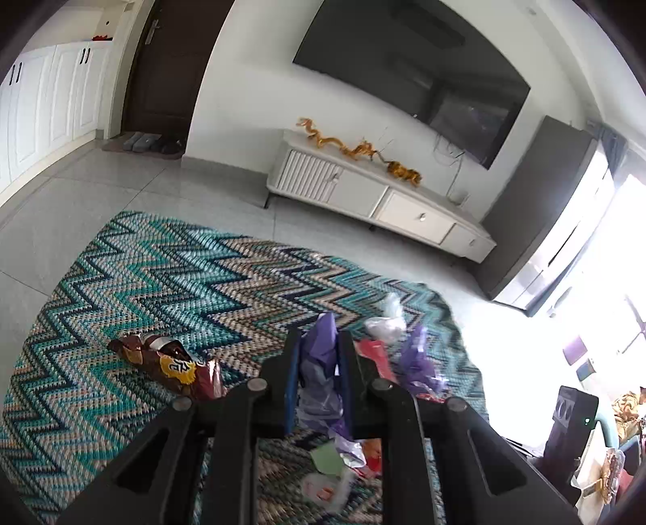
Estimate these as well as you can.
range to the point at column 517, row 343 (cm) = 146
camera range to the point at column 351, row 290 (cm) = 35
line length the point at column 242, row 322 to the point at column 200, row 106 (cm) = 149
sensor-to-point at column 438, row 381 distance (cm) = 23
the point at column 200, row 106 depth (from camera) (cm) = 111
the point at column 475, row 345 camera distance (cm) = 120
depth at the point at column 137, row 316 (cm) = 19
